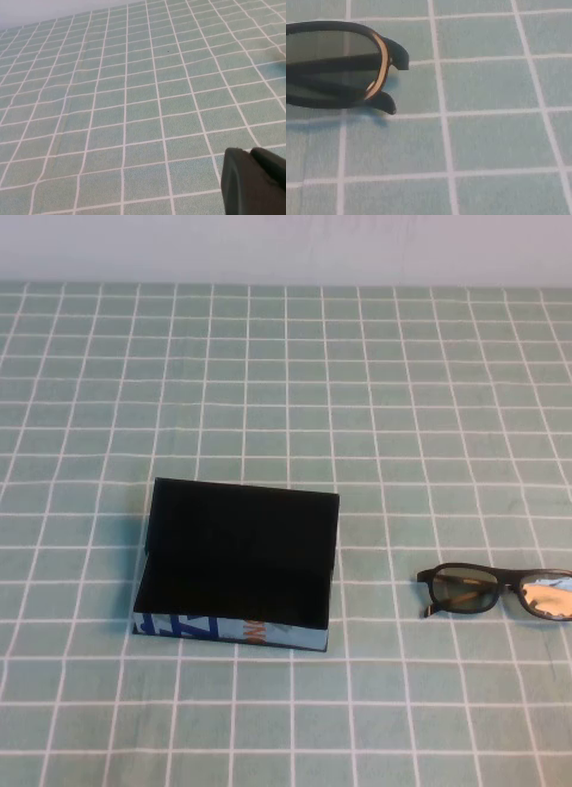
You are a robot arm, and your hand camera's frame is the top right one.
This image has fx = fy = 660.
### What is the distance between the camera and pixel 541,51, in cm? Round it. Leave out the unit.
38

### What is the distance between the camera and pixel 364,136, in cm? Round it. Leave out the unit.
33

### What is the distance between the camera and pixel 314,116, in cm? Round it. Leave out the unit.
34

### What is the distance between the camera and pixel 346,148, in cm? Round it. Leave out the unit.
33

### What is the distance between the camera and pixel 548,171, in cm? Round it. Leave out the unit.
32

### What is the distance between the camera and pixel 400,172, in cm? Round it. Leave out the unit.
32

